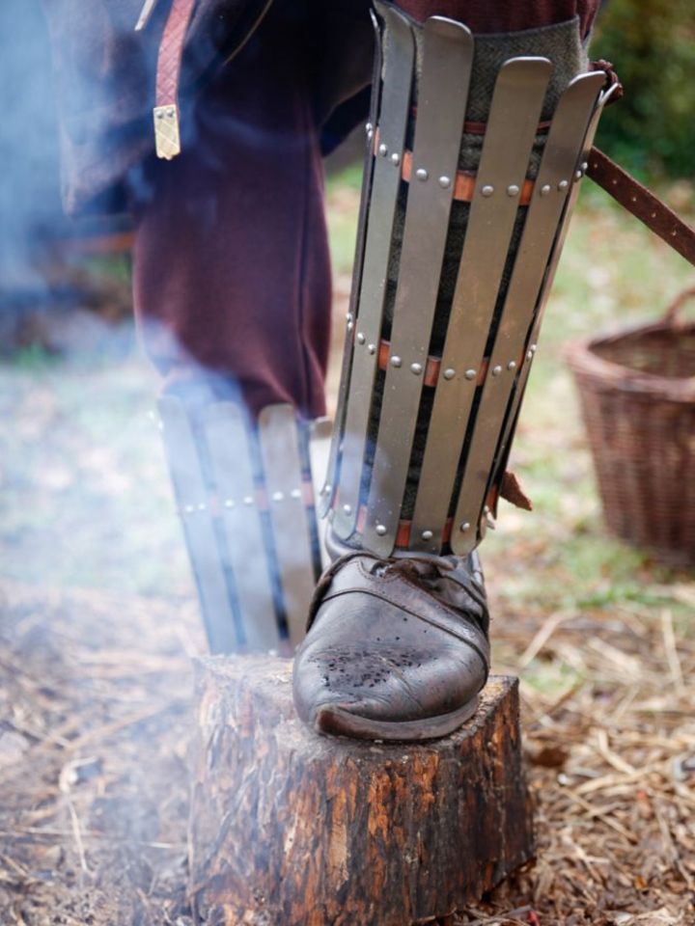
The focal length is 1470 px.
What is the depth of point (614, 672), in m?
1.421
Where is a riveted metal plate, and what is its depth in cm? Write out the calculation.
Pixel: (418, 267)
Opposite edges: (379, 553), (453, 24)
Size in pixels = √((453 - 379)² + (553 - 24)²) = 534 px
Actual size ≈ 31.8 cm
Distance from the camera = focal length · actual size / size in pixels = 1470 · 31.8 / 534 = 87.5 cm
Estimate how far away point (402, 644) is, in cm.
92.7
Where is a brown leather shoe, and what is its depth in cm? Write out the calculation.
Pixel: (394, 647)
Opposite edges: (305, 721), (481, 576)
Size in pixels = √((481 - 305)² + (721 - 576)²) = 228 px
Actual size ≈ 14.4 cm
Distance from the camera = focal length · actual size / size in pixels = 1470 · 14.4 / 228 = 92.8 cm
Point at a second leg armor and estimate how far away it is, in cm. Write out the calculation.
Pixel: (246, 518)
Opposite edges: (227, 402), (267, 649)
Size in pixels = √((267 - 227)² + (649 - 402)²) = 250 px
Actual size ≈ 19.4 cm
Distance from the camera = focal length · actual size / size in pixels = 1470 · 19.4 / 250 = 114.1 cm
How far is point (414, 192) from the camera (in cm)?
86.9
